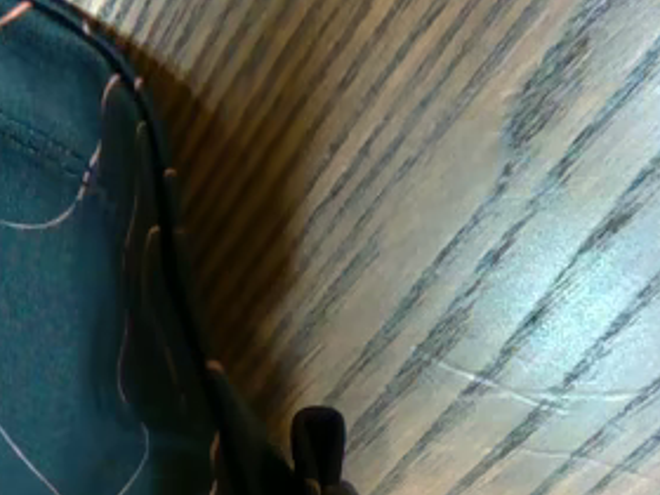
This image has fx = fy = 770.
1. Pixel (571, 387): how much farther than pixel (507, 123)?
Roughly 0.021 m.
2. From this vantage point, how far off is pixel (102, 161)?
Roughly 0.105 m.
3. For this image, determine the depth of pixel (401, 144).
Roughly 0.102 m.
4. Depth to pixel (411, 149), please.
Roughly 0.103 m.
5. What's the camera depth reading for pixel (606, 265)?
Roughly 0.109 m.
